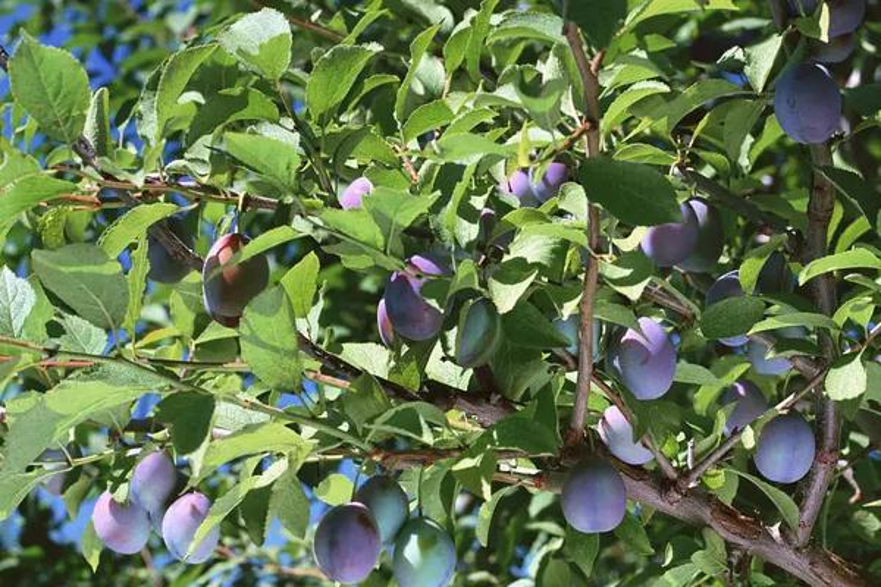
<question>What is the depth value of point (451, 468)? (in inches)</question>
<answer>41.1</answer>
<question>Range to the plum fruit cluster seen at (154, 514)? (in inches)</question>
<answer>45.8</answer>
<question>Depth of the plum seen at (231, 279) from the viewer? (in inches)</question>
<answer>40.6</answer>
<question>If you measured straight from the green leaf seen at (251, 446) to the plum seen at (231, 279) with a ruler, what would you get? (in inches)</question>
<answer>3.9</answer>
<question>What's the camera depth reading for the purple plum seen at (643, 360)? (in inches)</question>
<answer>41.9</answer>
